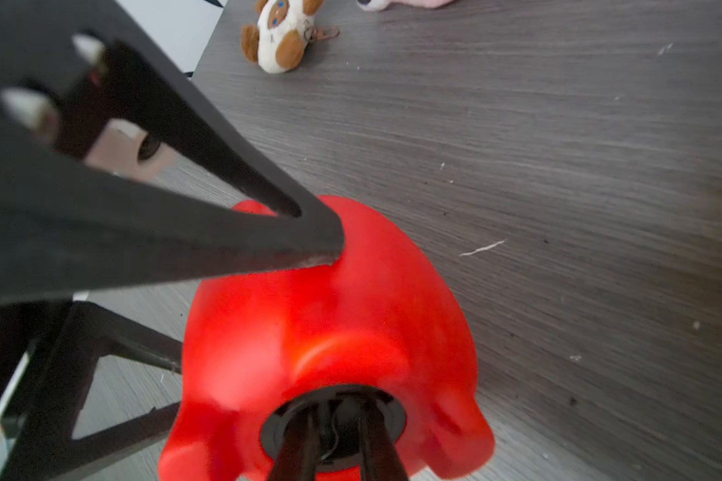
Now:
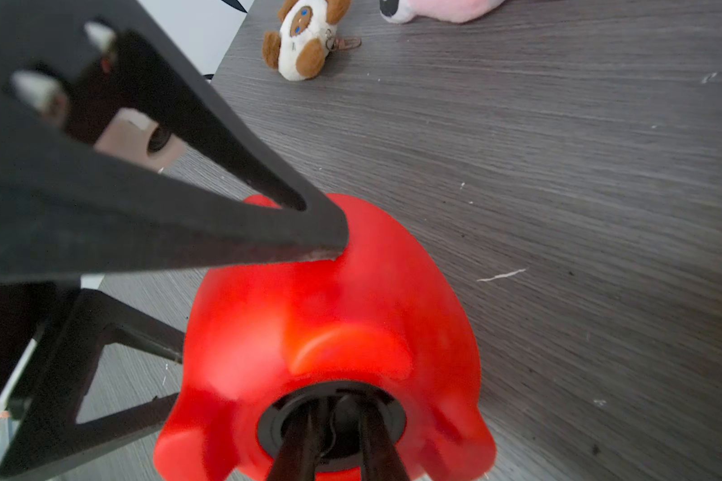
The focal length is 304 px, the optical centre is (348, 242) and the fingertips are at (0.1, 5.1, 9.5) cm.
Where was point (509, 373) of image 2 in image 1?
[492, 339]
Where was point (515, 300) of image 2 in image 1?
[495, 271]
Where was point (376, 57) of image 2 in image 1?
[355, 46]
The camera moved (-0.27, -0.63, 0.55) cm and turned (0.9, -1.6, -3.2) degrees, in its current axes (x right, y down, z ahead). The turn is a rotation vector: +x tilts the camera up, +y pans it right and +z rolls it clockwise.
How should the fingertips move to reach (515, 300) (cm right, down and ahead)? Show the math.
In image 1: (495, 271)
Lens distortion: small
Without the rotation = (495, 271) rotated by (-0.9, 1.6, 3.2) degrees = (504, 285)
Shift in y = 285 − 300 = -15 px
Pixels from centre = 285 − 242 = 43 px
Depth = (focal length × move down − pixels from centre × move ahead) / shift = (304 × (-0.63) − 43 × 0.55) / (-15) = (-191.52 − 23.65) / (-15) = -215.17 / (-15) = 14.3 cm
Right of the camera = (x − centre x) × depth / focal length = (515 − 348) × 14.3 / 304 = 7.9 cm
Down from the camera = (y − centre y) × depth / focal length = (300 − 242) × 14.3 / 304 = 2.7 cm
Offset = (right, down, depth) − fingertips = (7.9, 2.7, 14.3) − (0.1, 5.1, 9.5) = (7.8, -2.4, 4.8) cm
Would the fingertips close on that exact spot? no
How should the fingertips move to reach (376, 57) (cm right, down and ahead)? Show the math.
In image 1: (355, 46)
Lens distortion: small
Without the rotation = (355, 46) rotated by (-0.9, 1.6, 3.2) degrees = (374, 53)
Shift in y = 53 − 57 = -4 px, too small to triangulate
Estimated depth ≈ 26.2 cm
Right of the camera ≈ 2.5 cm
Down from the camera ≈ -14.9 cm
Offset = (right, down, depth) − fingertips = (2.5, -14.9, 26.2) − (0.1, 5.1, 9.5) = (2.4, -20.0, 16.7) cm
Would the fingertips close on that exact spot? no
